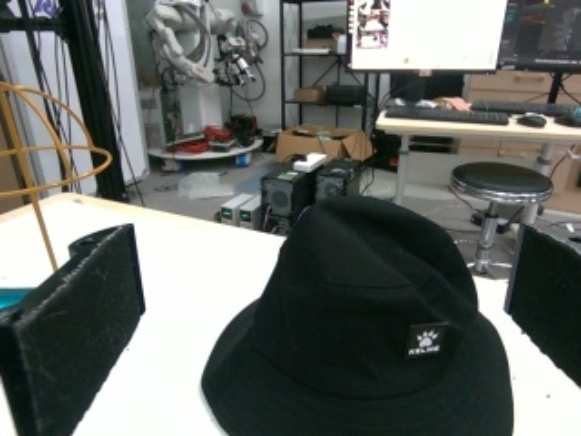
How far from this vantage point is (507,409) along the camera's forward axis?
0.315 metres

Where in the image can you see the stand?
[40, 224]

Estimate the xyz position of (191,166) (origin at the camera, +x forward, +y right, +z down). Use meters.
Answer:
(3.199, -0.808, -0.422)

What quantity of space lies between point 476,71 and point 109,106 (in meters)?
1.463

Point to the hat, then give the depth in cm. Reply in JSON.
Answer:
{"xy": [369, 318], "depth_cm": 27.2}

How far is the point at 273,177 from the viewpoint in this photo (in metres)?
1.830

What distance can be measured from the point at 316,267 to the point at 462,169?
4.393 feet

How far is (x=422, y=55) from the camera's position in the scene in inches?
64.93

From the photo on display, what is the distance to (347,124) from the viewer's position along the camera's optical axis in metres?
3.395

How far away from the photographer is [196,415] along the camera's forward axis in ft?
1.079

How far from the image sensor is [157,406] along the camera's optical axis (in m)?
0.336

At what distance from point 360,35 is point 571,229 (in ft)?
4.957

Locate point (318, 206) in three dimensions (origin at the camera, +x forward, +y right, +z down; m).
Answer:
(0.324, 0.023, -0.010)

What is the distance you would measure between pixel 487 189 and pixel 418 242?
1.111m

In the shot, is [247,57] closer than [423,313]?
No

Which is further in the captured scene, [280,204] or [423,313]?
[280,204]

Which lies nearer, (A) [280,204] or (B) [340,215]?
(B) [340,215]

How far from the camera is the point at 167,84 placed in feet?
10.609

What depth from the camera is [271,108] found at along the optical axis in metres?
3.624
